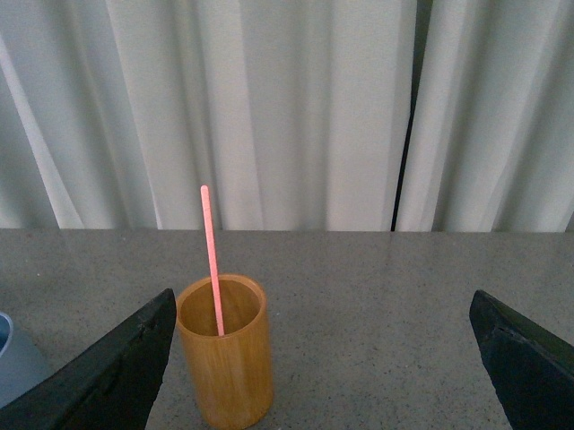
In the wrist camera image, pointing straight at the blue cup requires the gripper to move down.
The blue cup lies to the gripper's left.
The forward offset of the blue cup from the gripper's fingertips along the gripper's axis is 0.125 metres.
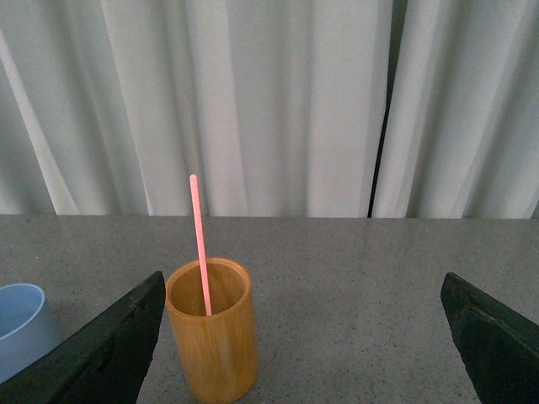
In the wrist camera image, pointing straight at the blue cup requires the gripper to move down.
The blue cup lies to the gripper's left.
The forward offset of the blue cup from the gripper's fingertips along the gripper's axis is 0.134 metres.
